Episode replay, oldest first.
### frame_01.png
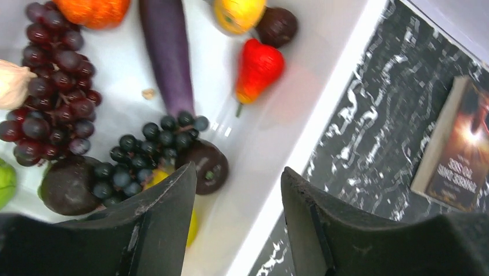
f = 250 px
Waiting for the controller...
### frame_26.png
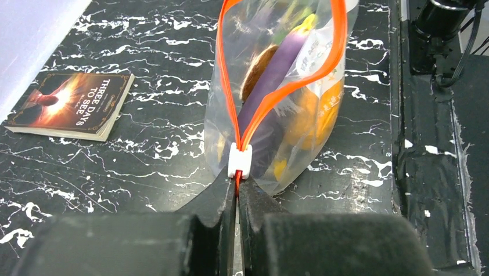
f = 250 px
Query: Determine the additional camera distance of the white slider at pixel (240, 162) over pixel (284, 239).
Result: By about 3.2 inches.
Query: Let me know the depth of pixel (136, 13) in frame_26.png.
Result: About 23.1 inches from the camera.
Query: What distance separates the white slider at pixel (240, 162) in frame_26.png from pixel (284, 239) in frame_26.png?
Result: Best guess: 3.2 inches.
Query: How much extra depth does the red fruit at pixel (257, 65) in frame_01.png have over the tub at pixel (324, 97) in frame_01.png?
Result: 3.0 inches.
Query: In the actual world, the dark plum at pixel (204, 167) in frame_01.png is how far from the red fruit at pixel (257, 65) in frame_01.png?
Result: Around 5.1 inches.
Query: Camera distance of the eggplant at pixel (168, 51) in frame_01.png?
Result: 10.6 inches from the camera.
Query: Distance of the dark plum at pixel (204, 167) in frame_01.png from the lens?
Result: Its depth is about 10.8 inches.
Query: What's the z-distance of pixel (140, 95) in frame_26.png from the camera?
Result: Its depth is about 18.2 inches.
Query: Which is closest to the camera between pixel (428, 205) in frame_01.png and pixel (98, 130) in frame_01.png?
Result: Pretty sure it's pixel (98, 130) in frame_01.png.
